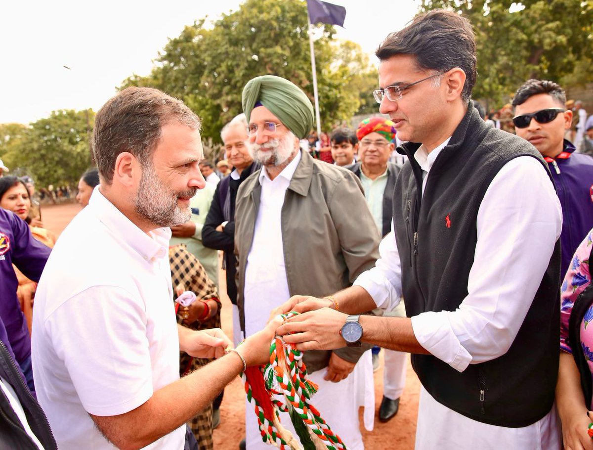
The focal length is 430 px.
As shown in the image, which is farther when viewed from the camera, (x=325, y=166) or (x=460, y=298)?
(x=325, y=166)

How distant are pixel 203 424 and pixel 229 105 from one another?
24.1 metres

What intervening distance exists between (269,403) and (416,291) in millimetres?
856

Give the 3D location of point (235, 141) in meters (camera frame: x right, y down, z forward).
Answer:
(-0.61, -0.84, 4.31)

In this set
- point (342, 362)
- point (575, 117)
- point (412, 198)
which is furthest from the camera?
point (575, 117)

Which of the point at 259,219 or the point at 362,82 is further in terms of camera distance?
the point at 362,82

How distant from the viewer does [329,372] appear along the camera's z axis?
275 cm

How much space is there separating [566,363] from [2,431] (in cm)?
203

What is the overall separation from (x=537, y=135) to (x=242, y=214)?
90.7 inches

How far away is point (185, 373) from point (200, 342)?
1067mm

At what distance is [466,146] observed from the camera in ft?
5.82

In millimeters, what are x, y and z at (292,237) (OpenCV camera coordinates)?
(-27, 82, 2793)

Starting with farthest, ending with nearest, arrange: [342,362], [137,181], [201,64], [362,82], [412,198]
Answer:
[362,82] → [201,64] → [342,362] → [412,198] → [137,181]

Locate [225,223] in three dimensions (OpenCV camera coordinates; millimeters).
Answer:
(-662, -16, 3969)

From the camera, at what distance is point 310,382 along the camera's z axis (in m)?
2.00

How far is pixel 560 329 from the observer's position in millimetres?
1848

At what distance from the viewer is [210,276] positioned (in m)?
5.03

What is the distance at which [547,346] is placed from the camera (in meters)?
1.73

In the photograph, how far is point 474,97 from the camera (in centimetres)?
2069

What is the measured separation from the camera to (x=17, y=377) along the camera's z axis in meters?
1.26

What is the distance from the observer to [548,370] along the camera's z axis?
68.8 inches

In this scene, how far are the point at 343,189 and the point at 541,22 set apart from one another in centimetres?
2040
